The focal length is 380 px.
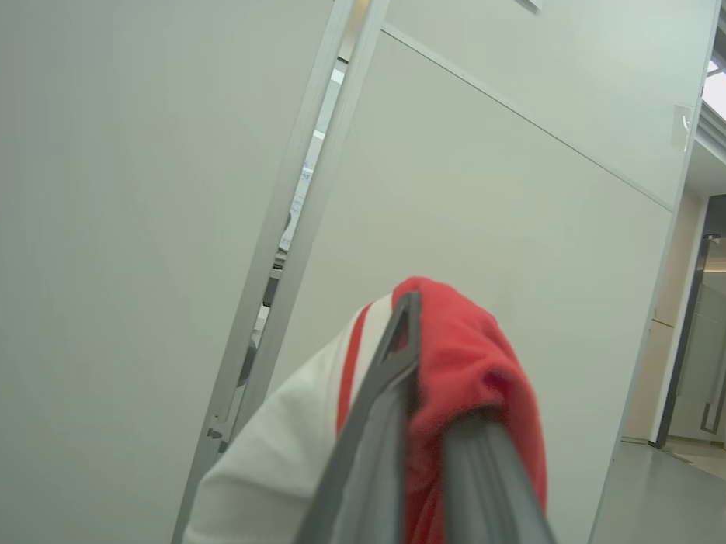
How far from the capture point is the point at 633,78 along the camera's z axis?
0.91m

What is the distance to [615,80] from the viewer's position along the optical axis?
88.8 cm

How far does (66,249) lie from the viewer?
59.2cm

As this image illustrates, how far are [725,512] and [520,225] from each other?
2.52m

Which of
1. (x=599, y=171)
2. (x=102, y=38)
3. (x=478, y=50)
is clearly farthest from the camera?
(x=599, y=171)

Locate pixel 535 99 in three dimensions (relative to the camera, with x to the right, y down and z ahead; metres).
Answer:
(0.388, -0.391, 0.815)

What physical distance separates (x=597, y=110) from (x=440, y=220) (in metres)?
0.53

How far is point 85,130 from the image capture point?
586 millimetres

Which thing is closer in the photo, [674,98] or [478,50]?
[478,50]

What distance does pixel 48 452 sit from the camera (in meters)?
0.60

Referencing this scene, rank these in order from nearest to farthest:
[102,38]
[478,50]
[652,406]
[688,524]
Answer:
[102,38] → [478,50] → [688,524] → [652,406]

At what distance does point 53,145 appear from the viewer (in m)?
0.58

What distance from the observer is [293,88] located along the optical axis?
2.184 ft

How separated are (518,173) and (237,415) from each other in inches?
29.08

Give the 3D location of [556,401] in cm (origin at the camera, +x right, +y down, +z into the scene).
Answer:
(47.4, 32.1, 88.3)

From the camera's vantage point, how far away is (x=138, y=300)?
0.62 metres

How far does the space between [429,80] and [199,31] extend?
40.4 centimetres

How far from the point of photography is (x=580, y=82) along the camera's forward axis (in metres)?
0.85

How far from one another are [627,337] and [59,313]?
1.22 meters

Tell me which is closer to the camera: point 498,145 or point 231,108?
point 231,108

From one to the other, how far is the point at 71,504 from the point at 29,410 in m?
0.16

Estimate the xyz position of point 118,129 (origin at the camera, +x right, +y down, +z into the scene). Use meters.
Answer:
(-0.360, -0.210, 0.598)

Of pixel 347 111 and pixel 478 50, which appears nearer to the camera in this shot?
pixel 347 111
